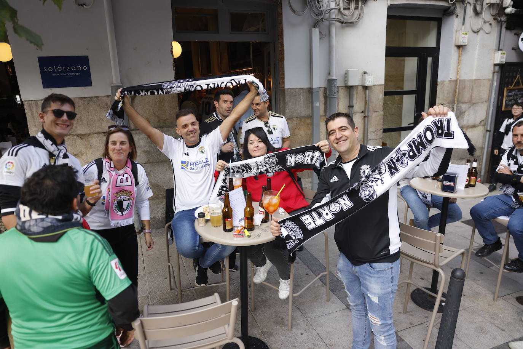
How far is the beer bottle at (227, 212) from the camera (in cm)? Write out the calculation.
Opposite edges: (225, 192), (228, 232)
Physical span ≈ 34.1 cm
Span in the image = √((228 - 225)² + (232 - 192)²) = 40 px
Focal length ≈ 330 px
Depth = focal length · physical span / span in the image = 330 · 34.1 / 40 = 281.3 cm
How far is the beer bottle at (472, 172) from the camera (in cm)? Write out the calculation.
Opposite edges: (475, 158), (471, 187)
Physical span ≈ 32.1 cm
Span in the image = √((475 - 471)² + (187 - 158)²) = 29 px
Depth = focal length · physical span / span in the image = 330 · 32.1 / 29 = 365.3 cm
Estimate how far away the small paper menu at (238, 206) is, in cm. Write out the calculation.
Opposite edges: (236, 188), (241, 224)
Physical span ≈ 29.9 cm
Span in the image = √((241 - 236)² + (224 - 188)²) = 36 px
Depth = focal length · physical span / span in the image = 330 · 29.9 / 36 = 274.1 cm
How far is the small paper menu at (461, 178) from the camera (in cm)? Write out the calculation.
Opposite edges: (458, 164), (458, 189)
Physical span ≈ 26.0 cm
Span in the image = 189 - 164 = 25 px
Depth = focal length · physical span / span in the image = 330 · 26.0 / 25 = 343.2 cm
